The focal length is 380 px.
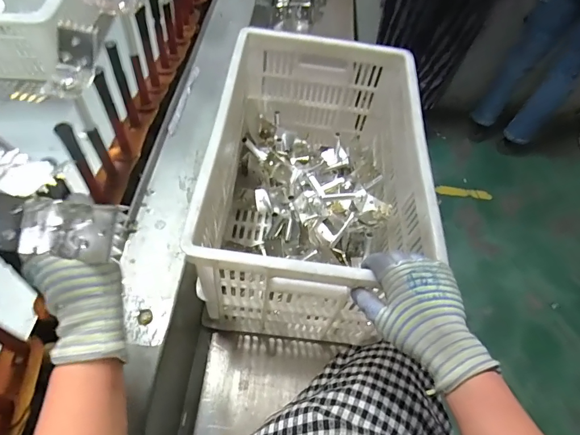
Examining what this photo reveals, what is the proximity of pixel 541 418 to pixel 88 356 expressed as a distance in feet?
5.321

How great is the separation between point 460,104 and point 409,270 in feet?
6.119

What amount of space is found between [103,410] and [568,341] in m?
1.535

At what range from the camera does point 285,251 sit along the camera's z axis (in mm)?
664

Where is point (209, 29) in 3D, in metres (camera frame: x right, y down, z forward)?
(-0.164, -0.383, 0.783)

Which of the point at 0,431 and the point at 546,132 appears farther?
the point at 546,132

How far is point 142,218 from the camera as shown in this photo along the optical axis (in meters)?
0.552

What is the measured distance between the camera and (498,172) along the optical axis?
1666 mm

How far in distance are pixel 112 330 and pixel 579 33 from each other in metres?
1.589

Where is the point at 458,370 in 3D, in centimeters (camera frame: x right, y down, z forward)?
(15.3, 13.9, 34.9)

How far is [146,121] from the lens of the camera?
0.624 m

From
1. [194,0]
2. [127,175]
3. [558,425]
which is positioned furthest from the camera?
[558,425]

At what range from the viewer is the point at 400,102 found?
0.651m

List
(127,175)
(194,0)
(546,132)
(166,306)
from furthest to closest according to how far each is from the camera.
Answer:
(546,132), (194,0), (127,175), (166,306)

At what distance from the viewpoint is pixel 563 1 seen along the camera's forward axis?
119.8cm

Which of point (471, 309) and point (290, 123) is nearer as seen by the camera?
point (290, 123)

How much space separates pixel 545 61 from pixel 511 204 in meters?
0.552

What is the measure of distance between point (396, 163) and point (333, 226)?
151mm

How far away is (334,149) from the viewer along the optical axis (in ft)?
2.580

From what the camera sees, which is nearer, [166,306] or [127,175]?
[166,306]

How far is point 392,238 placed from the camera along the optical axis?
0.626 m

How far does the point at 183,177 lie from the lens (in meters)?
0.594

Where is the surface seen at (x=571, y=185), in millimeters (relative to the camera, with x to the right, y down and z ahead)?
(1205, -138, 1644)
